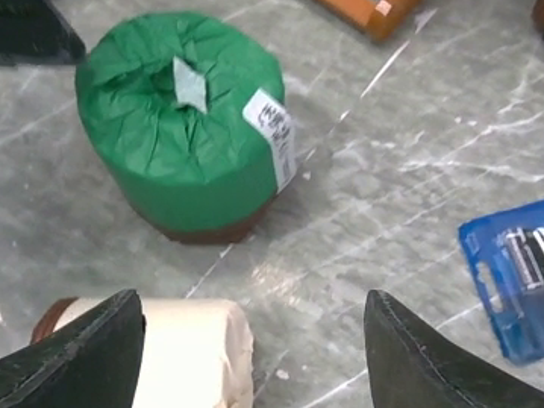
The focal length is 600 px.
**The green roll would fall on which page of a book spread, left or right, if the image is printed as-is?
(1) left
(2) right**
(1) left

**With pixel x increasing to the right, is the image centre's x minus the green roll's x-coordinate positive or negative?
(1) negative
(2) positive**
(2) positive

